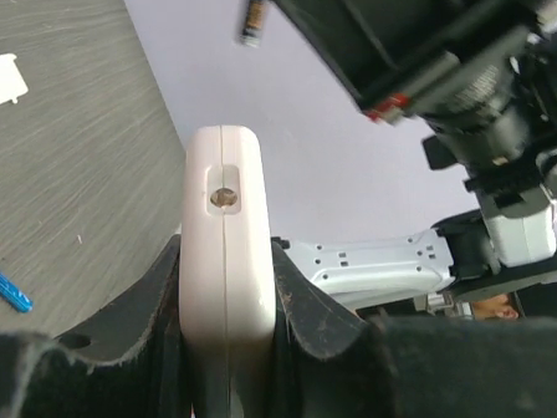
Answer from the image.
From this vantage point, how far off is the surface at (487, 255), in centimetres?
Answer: 55.9 cm
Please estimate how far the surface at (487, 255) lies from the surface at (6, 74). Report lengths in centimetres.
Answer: 51.7 cm
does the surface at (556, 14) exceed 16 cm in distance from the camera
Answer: Yes
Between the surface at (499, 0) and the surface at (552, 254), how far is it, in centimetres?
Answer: 37.7 cm
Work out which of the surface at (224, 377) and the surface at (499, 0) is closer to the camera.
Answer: The surface at (224, 377)
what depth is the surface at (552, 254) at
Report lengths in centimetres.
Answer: 52.2 cm
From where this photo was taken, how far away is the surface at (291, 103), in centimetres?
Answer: 77.4 cm
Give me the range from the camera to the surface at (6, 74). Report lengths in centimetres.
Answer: 38.9 cm
